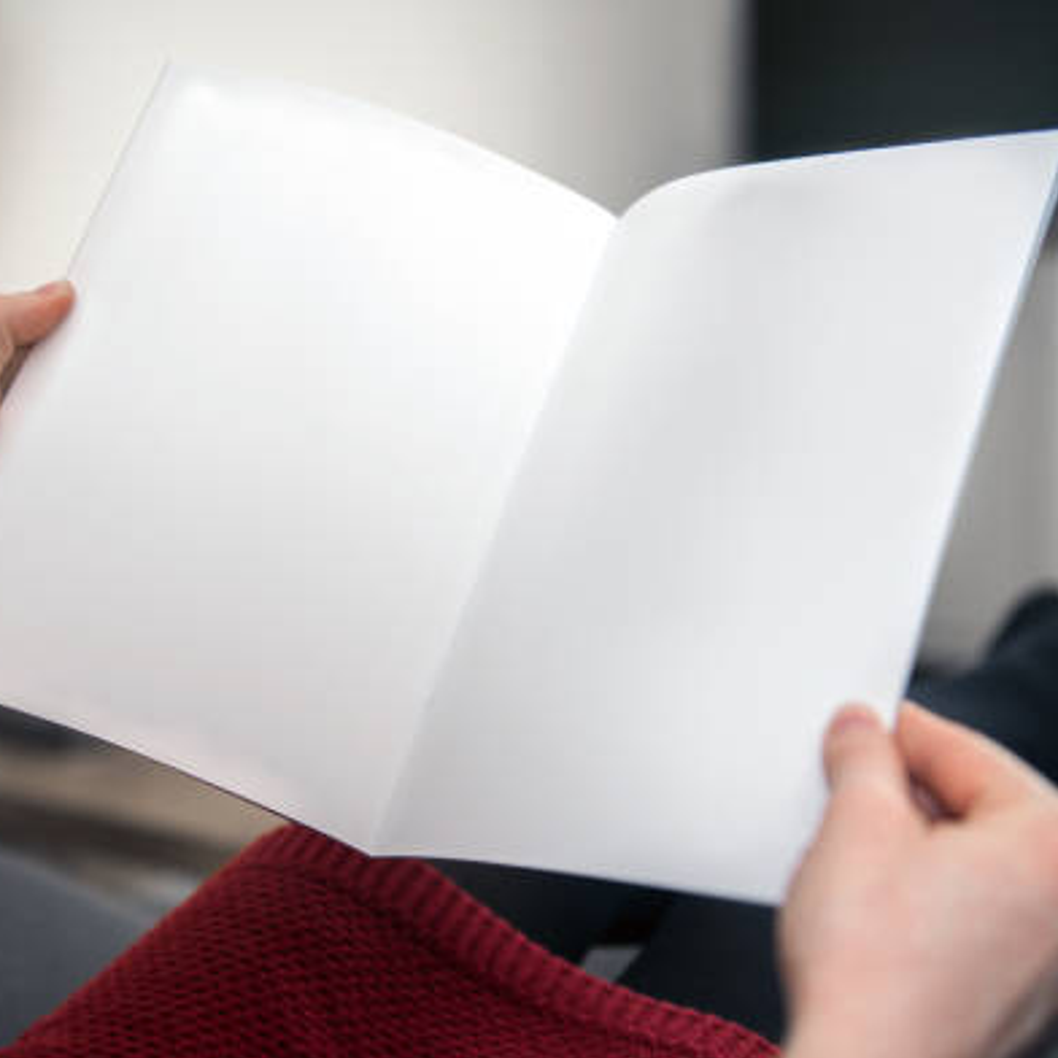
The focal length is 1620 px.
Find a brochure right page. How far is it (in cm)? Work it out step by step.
Pixel: (727, 516)
Edges: (533, 862), (937, 144)
Size in pixels = sqrt((937 - 533)^2 + (862 - 144)^2) = 824 px
Actual size: about 27.3 cm
Depth = focal length * actual size / size in pixels = 1620 * 27.3 / 824 = 53.7 cm
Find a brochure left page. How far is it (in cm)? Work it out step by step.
Pixel: (260, 446)
Edges: (103, 738), (433, 133)
Size in pixels = sqrt((433 - 103)^2 + (738 - 133)^2) = 689 px
Actual size: about 26.2 cm
Depth = focal length * actual size / size in pixels = 1620 * 26.2 / 689 = 61.6 cm
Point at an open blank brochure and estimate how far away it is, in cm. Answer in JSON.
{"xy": [487, 481], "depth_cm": 60.7}
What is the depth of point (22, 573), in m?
0.601
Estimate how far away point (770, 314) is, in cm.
55.7
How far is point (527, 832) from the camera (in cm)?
52.7
